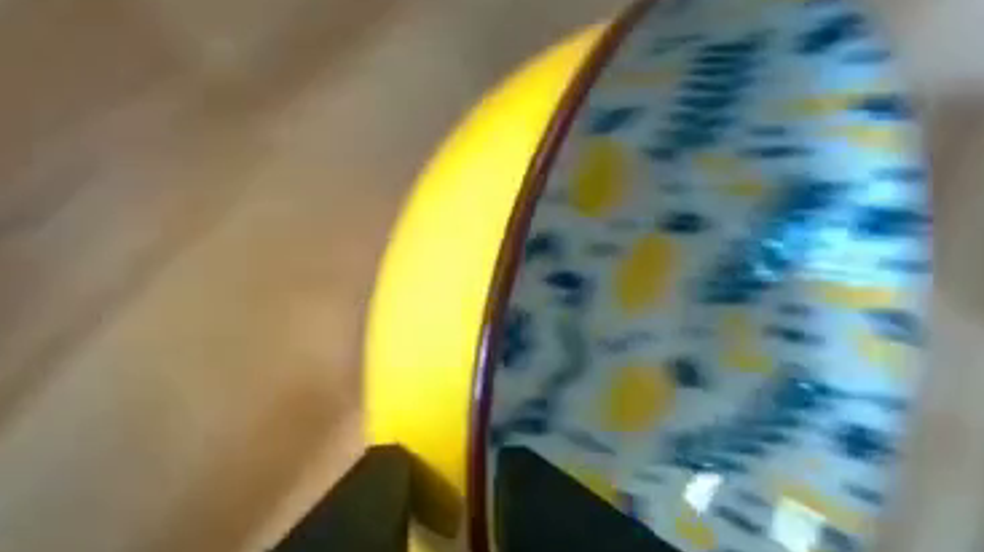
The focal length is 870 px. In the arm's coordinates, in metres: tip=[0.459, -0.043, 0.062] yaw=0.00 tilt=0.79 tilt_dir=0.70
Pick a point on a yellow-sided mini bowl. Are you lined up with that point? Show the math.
Yellow-sided mini bowl: at (647, 309)
Where the gripper would land if lowered vertically: (280, 485)
Offset right in the picture ≈ 0.069 m
Offset up in the picture ≈ 0.033 m
Picture right, in the arm's axes = (cos(yaw), sin(yaw)) = (cos(0.00), sin(0.00)) = (1.000, 0.000)
Picture up, in the arm's axes = (-sin(yaw), cos(yaw)) = (0.000, 1.000)
Move = offset right × picture right + offset up × picture up = 0.069 × (1.000, 0.000) + 0.033 × (0.000, 1.000) = (0.069, 0.033) m
New position = tip + move = (0.459, -0.043) + (0.069, 0.033) = (0.528, -0.010) m
Distance to move = √(0.069² + 0.033²) = 0.076 m
Lined up (within 0.02 m)? 0.076 ≥ 0.02, so no
